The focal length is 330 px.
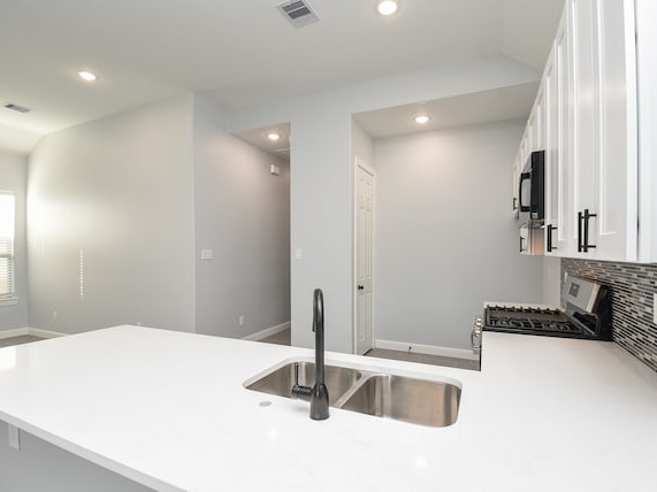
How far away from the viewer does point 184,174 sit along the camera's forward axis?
12.3ft

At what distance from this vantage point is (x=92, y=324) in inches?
179

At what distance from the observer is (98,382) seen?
117cm

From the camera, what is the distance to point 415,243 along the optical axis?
3937 mm

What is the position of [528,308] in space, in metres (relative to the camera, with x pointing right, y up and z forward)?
(1.48, -0.46, 2.38)

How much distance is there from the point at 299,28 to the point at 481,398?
283 centimetres

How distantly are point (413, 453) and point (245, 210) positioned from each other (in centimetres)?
405

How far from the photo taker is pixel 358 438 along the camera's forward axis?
2.60 ft

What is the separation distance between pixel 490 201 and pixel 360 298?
1.78 metres

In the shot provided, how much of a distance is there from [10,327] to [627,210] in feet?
23.4

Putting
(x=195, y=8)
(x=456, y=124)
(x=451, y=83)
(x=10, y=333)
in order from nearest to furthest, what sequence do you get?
(x=195, y=8) → (x=451, y=83) → (x=456, y=124) → (x=10, y=333)

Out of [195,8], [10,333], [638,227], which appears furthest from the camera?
[10,333]

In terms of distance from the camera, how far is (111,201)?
4.34 metres

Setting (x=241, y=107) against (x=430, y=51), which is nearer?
(x=430, y=51)

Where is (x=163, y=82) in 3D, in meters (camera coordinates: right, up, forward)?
(-1.68, 1.69, 3.50)

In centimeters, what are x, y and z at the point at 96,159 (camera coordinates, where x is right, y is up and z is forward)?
(-301, 113, 447)

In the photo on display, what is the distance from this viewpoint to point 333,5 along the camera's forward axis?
238 cm

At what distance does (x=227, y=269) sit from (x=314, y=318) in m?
3.37

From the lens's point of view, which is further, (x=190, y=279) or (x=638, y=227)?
(x=190, y=279)

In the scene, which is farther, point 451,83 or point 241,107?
point 241,107

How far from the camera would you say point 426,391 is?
1.19m

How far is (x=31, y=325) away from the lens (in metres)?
5.35

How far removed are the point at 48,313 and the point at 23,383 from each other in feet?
16.4
